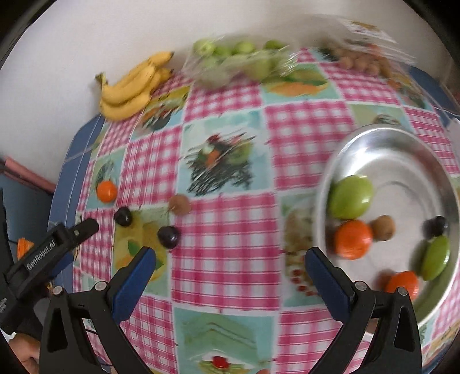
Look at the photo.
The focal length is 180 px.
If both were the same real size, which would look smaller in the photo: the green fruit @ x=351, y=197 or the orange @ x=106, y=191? The orange.
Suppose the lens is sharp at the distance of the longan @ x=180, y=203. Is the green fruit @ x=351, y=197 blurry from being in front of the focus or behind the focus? In front of the focus.
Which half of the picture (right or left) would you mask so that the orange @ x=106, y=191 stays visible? Right.
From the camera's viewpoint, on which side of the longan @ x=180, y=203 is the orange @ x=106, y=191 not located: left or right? Right.
